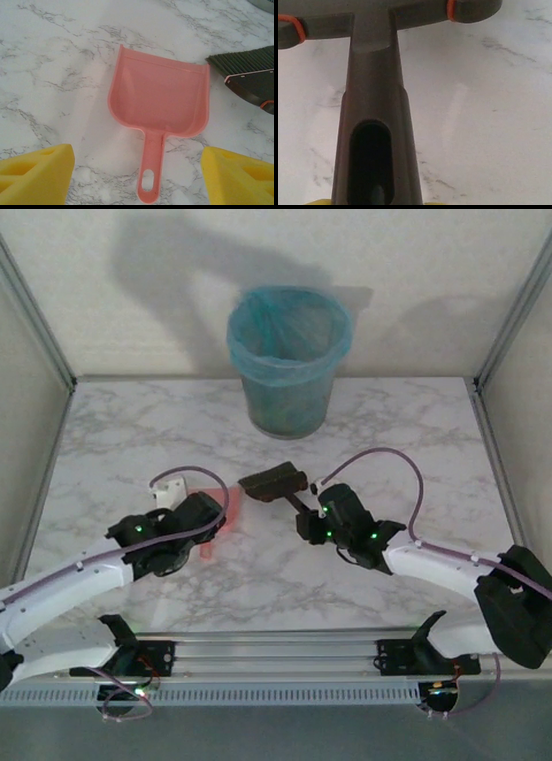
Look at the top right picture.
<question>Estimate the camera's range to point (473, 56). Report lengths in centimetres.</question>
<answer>Roughly 18.2 centimetres from the viewpoint.</answer>
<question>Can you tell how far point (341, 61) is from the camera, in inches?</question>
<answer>Depth: 7.8 inches.</answer>
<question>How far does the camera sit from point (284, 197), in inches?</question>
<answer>Estimated at 7.0 inches.</answer>
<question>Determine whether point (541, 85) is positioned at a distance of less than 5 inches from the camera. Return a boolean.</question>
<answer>False</answer>
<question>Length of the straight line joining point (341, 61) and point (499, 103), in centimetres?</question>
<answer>About 10.0 centimetres, straight-line.</answer>
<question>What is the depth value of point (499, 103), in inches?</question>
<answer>Around 6.8 inches.</answer>
